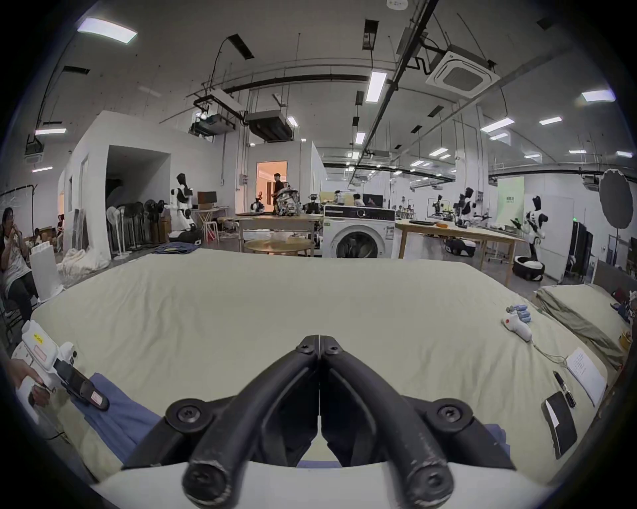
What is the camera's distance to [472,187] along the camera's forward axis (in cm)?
467.6

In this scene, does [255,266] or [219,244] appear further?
[219,244]

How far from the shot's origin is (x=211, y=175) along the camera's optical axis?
207.27 inches

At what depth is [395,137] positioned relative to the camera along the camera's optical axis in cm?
768.9

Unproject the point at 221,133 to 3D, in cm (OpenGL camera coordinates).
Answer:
(-324.5, 405.3, -490.8)

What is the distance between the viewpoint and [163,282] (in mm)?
568

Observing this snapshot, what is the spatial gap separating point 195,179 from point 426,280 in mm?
6121

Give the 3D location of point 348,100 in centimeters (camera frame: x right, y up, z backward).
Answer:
(117.5, 609.4, -575.3)

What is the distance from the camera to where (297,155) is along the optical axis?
5909 mm

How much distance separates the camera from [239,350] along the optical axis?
34.2cm

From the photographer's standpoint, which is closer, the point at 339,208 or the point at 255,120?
the point at 339,208

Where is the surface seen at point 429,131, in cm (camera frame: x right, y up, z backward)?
(437.1, 485.5, -551.2)

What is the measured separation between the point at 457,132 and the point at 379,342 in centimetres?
782.1

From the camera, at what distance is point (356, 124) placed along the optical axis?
295.97 inches

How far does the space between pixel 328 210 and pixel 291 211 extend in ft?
1.30

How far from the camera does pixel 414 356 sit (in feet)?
1.08

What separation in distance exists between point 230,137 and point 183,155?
1.88 meters

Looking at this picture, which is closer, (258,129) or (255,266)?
(255,266)

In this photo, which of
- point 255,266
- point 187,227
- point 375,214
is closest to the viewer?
point 255,266

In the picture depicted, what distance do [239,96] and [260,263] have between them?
6.84m

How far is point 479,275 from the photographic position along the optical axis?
2.515ft

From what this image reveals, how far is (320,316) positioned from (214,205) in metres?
6.47

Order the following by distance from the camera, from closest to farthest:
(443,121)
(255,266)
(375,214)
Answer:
(255,266) → (375,214) → (443,121)
